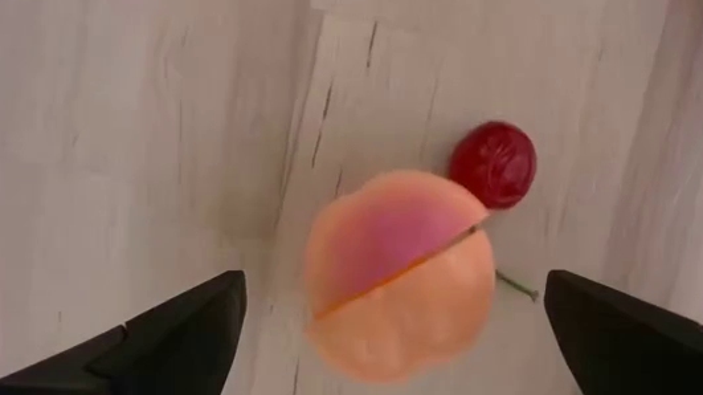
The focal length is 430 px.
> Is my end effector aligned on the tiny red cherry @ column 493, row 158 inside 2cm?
no
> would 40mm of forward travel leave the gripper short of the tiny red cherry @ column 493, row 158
no
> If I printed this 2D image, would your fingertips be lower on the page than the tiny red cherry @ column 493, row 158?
Yes.
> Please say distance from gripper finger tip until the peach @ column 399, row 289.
The gap is 0.011m.
